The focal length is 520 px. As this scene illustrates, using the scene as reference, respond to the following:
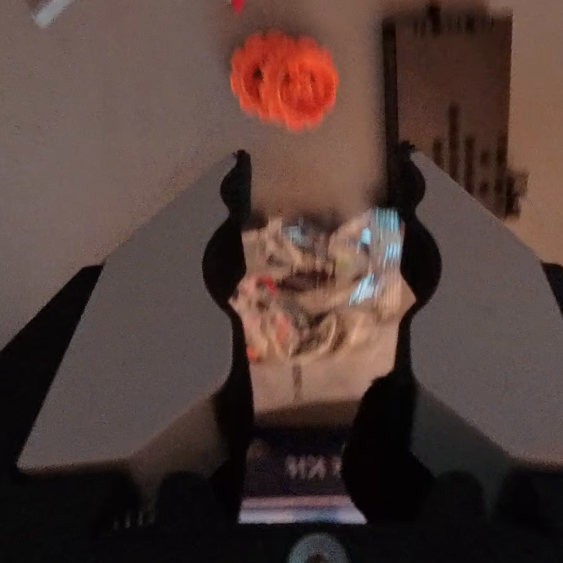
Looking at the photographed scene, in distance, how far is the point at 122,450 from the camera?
0.07m

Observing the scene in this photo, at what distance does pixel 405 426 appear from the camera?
0.257 ft

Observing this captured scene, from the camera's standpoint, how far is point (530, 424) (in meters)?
0.07

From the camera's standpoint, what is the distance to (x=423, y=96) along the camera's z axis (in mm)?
233

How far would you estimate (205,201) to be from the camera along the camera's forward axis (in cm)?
10.9

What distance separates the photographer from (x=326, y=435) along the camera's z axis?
0.33m

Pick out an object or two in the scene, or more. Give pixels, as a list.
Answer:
- crinkly clear bag [322, 283]

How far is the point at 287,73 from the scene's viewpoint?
0.746 feet

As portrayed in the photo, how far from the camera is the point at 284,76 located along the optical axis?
22.8cm

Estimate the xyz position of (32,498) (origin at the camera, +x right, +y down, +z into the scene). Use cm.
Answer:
(-2.7, 2.3, 6.5)
